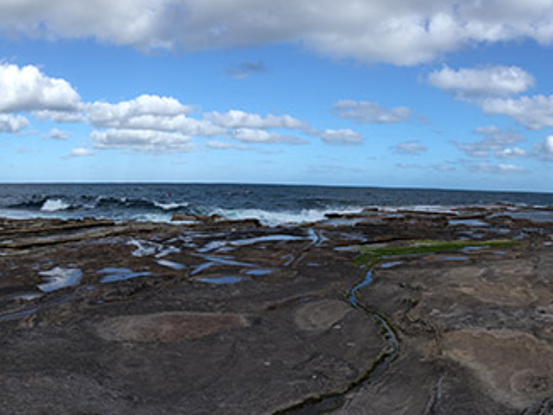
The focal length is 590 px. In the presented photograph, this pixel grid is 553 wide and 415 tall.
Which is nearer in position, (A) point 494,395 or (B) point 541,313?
(A) point 494,395

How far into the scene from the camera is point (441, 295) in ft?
39.8

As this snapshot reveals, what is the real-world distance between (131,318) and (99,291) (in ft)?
10.2

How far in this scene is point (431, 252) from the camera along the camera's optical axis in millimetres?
21110

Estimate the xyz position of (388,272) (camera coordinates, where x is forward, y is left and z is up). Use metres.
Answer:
(16.21, -3.17, -1.82)

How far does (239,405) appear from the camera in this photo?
6.97 metres

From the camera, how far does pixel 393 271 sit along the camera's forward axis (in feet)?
54.2

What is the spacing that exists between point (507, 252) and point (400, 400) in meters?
15.3

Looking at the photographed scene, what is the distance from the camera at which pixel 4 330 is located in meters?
10.2

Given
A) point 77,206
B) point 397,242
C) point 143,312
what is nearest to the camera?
point 143,312

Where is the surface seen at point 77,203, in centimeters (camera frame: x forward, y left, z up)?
(6601, 2063, 43)

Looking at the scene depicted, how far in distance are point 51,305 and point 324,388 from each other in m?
7.22

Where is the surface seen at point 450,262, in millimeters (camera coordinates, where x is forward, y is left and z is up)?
(17763, -5402, -1712)

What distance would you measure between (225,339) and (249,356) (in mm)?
951

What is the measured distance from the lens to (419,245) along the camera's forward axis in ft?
76.1

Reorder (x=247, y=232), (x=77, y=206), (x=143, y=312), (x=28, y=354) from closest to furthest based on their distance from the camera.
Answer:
(x=28, y=354) → (x=143, y=312) → (x=247, y=232) → (x=77, y=206)

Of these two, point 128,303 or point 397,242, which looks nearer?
point 128,303

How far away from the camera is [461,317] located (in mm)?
10209

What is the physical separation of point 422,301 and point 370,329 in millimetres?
2147

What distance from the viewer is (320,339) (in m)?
9.53

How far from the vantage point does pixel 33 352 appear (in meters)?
8.89

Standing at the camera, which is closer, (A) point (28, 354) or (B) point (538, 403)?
(B) point (538, 403)

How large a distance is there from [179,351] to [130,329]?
158 centimetres
